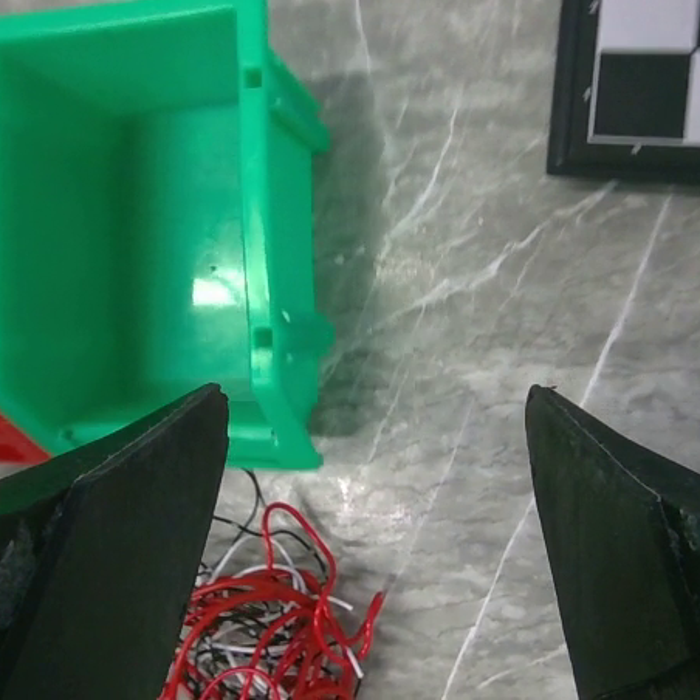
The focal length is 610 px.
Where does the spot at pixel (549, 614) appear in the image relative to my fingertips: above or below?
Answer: below
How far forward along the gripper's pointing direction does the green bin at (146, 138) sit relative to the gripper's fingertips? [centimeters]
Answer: 17.7cm
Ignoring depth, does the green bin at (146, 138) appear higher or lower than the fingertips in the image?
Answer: higher
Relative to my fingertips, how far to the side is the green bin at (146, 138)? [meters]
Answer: left: 0.119m
